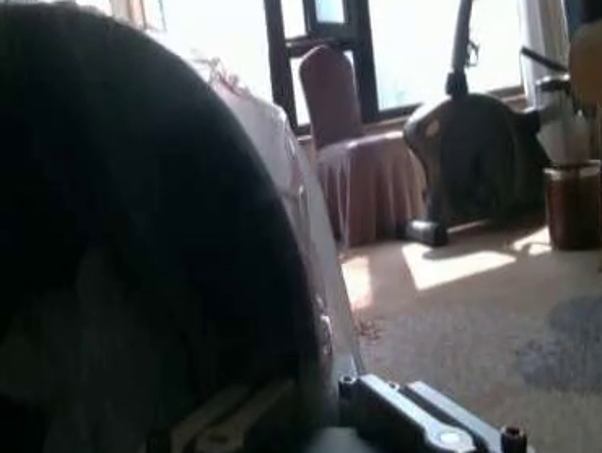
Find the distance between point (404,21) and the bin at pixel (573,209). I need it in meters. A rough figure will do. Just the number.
1.9
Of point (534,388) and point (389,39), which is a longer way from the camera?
point (389,39)
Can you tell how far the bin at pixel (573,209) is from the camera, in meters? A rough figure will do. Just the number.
2.2
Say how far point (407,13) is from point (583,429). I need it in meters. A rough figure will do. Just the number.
3.1
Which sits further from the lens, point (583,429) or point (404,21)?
point (404,21)
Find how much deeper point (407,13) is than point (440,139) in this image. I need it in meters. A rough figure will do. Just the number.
1.0
